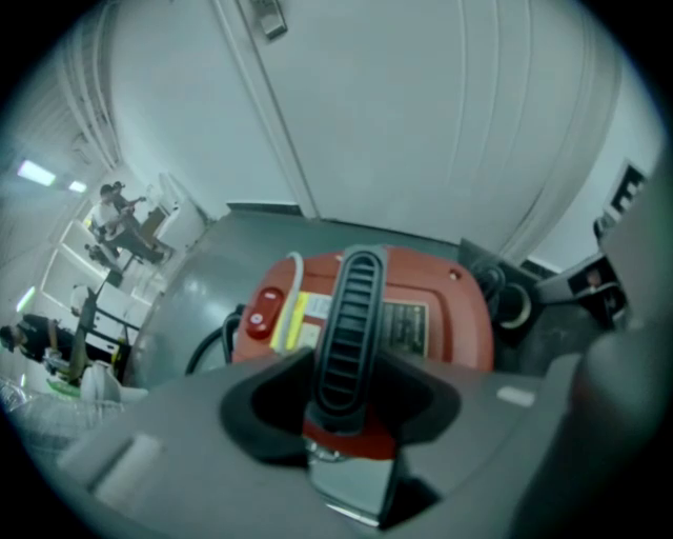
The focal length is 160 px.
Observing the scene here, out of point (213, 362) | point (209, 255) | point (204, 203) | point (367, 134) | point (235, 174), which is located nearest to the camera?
point (367, 134)

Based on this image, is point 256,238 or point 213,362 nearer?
point 213,362

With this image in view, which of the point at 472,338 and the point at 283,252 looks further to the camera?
the point at 283,252

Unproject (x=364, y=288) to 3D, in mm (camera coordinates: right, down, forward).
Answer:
(18, 12, 103)

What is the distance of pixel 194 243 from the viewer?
167.7 cm

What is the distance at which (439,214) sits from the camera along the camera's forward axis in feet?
1.68

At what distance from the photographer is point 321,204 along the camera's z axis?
0.74 metres

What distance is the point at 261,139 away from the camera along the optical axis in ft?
1.77

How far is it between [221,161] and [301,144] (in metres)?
0.67

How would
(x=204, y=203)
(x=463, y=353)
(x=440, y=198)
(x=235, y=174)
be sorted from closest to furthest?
(x=463, y=353), (x=440, y=198), (x=235, y=174), (x=204, y=203)

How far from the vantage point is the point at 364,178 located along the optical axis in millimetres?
533

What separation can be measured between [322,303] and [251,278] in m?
0.74

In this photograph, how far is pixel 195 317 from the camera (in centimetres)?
69.2

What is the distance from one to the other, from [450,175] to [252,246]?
98.7 cm

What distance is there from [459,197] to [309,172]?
22.75 inches

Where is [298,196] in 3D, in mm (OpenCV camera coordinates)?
(-199, -377, 753)

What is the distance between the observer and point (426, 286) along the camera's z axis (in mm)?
116

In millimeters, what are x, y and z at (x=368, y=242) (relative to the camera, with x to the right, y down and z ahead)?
(140, -122, 691)

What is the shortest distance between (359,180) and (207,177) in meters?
1.24

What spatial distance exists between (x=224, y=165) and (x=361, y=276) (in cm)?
118.9

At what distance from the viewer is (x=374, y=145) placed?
0.42 meters

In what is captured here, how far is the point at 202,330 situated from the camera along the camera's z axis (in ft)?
2.09
